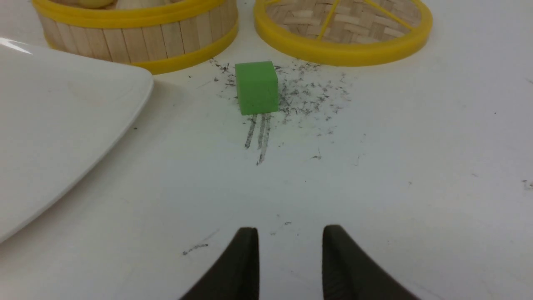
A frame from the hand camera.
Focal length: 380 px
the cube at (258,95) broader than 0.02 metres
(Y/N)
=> Y.
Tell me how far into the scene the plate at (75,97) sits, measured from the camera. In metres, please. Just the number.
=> 0.356
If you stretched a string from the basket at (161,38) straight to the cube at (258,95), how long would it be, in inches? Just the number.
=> 4.7
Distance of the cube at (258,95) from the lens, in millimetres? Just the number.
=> 333
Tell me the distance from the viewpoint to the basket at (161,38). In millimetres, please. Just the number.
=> 372
